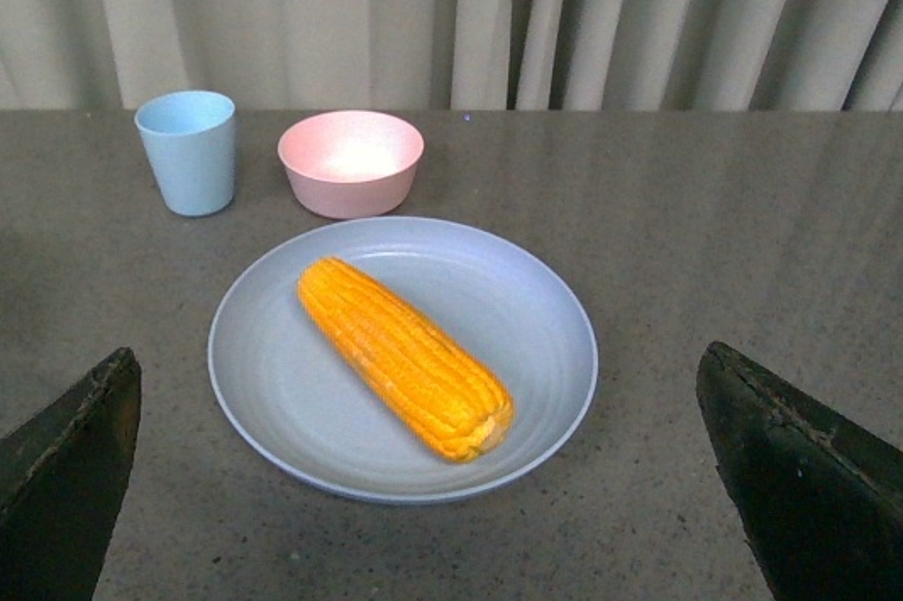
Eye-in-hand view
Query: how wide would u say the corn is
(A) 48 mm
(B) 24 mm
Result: A
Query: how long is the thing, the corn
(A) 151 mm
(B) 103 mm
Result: A
